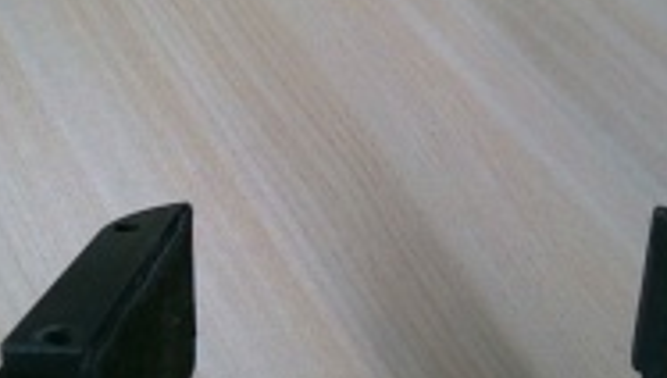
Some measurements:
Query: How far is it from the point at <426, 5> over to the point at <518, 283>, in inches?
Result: approx. 2.6 in
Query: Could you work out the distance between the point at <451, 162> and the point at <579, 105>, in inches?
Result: approx. 1.2 in
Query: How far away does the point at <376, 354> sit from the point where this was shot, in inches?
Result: approx. 6.2 in
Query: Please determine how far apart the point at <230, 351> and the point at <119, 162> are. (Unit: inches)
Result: approx. 2.0 in
